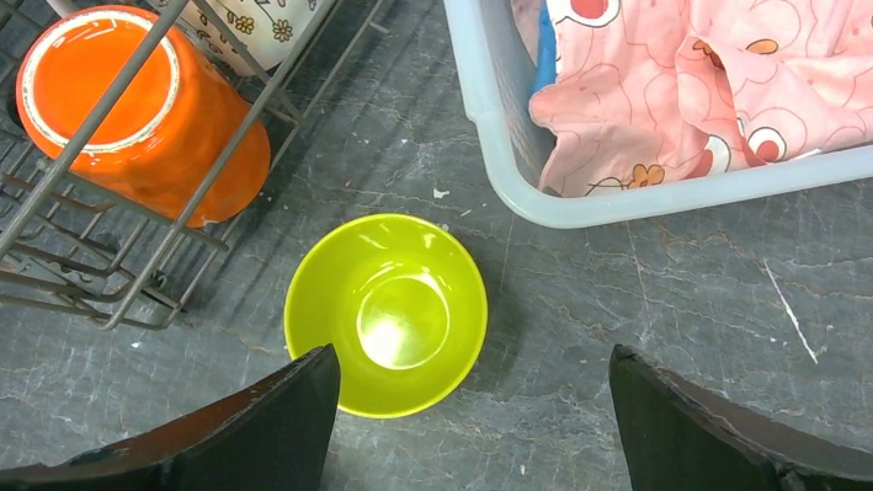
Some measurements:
Prompt: Looking at the image, how far left or right of the fingertips is the thin white scratch near <791, 314>? Reply in plain English.
Response: Relative to the jaws, the side-to-side position of the thin white scratch near <791, 314> is 19.2 centimetres right.

Prompt: Which is closer to the gripper's jaws: the patterned mug near <269, 39>, or the lime-green bowl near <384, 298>? Reply in plain English.
Response: Of the patterned mug near <269, 39> and the lime-green bowl, the manipulator's fingertips sit nearer to the lime-green bowl.

Prompt: How far past the fingertips, in the pointing direction, is the thin white scratch near <791, 314>? Reply in plain English.
Response: In the pointing direction, the distance still to close between the jaws and the thin white scratch near <791, 314> is 11.4 centimetres.

